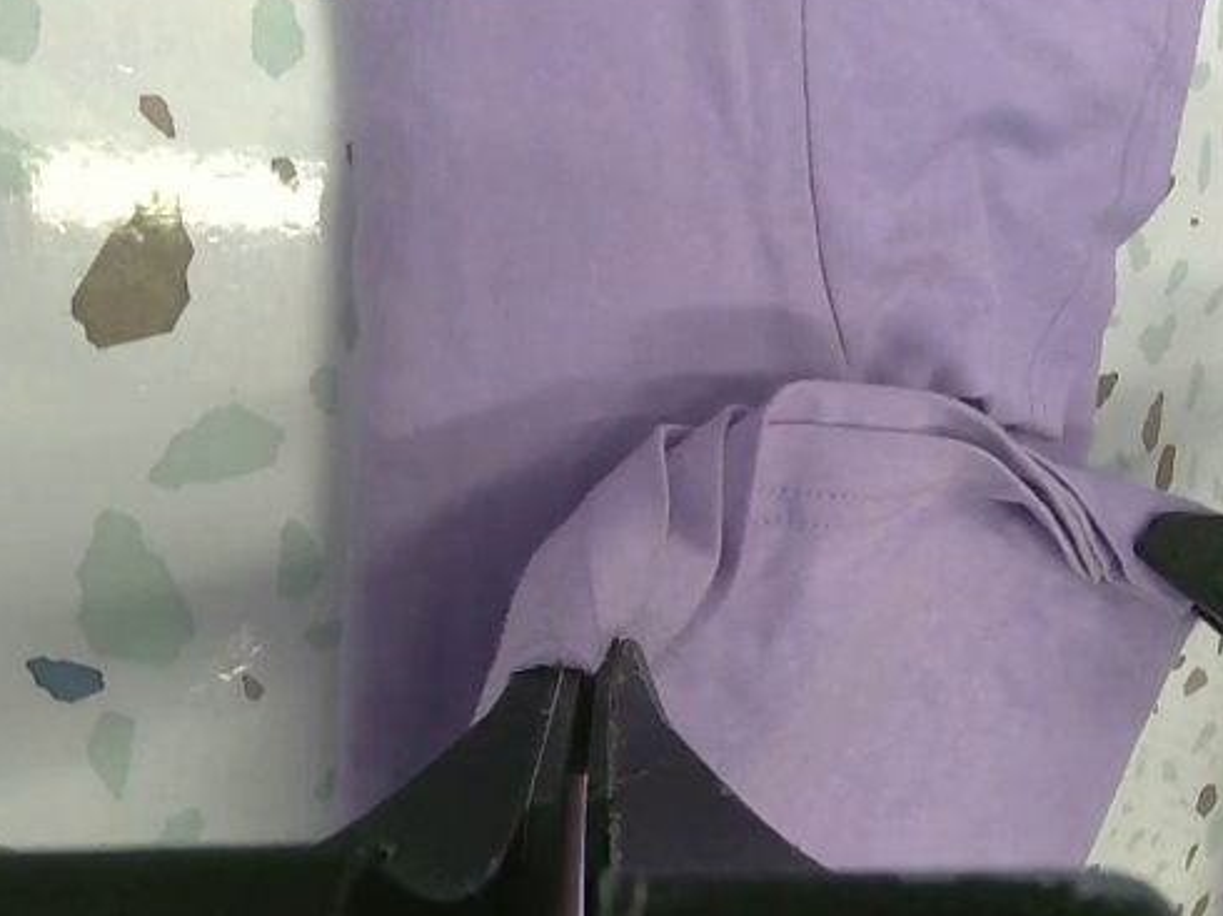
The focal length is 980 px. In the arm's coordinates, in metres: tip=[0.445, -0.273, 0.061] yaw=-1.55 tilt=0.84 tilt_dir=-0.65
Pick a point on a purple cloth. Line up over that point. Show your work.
Purple cloth: pixel (755, 185)
Going straight down, the gripper lands at: (471, 582)
Gap right in the image ≈ 0.065 m
Gap up in the image ≈ 0.075 m
Image right, in the arm's axes = (cos(yaw), sin(yaw)) = (cos(-1.55), sin(-1.55)) = (0.021, -1.000)
Image up, in the arm's axes = (-sin(yaw), cos(yaw)) = (1.000, 0.021)
Move = gap right × image right + gap up × image up = 0.065 × (0.021, -1.000) + 0.075 × (1.000, 0.021) = (0.076, -0.063) m
New position = tip + move = (0.445, -0.273) + (0.076, -0.063) = (0.521, -0.336) m
Length of the move = √(0.076² + (-0.063)²) = 0.099 m
Lined up before the move (within 0.02 m)? 0.099 ≥ 0.02, so no
